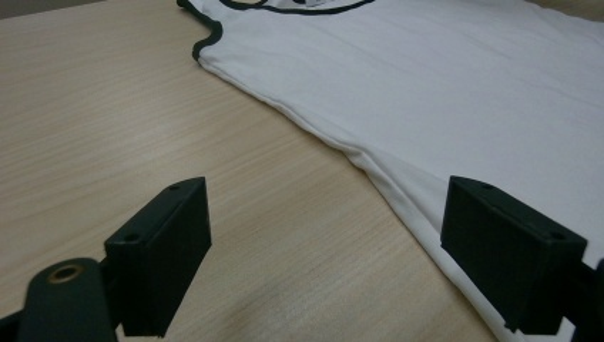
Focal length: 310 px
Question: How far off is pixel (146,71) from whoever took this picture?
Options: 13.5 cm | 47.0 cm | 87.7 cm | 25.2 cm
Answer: 25.2 cm

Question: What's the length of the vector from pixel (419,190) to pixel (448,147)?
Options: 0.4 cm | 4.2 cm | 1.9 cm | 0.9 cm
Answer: 4.2 cm

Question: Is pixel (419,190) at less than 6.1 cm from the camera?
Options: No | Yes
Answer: No

